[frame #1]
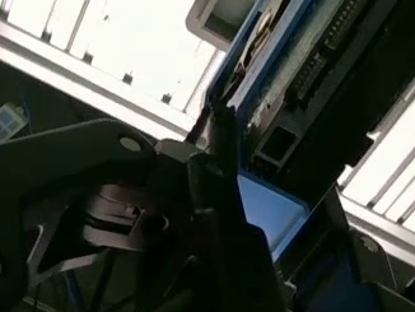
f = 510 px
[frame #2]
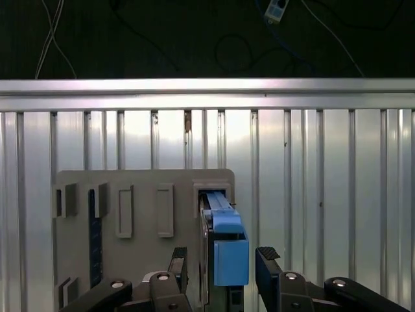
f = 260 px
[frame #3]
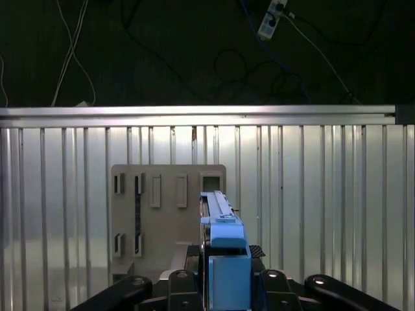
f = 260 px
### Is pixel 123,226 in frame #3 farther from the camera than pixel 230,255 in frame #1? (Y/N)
Y

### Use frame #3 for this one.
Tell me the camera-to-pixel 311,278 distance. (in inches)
4.4 inches

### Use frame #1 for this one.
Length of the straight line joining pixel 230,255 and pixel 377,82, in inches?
2.1 inches

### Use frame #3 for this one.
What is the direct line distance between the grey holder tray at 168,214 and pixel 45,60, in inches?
50.2 inches

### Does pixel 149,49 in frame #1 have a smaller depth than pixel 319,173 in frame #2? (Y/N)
N

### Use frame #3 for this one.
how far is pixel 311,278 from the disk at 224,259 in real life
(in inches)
1.5 inches

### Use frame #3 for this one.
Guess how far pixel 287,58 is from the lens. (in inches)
51.8 inches

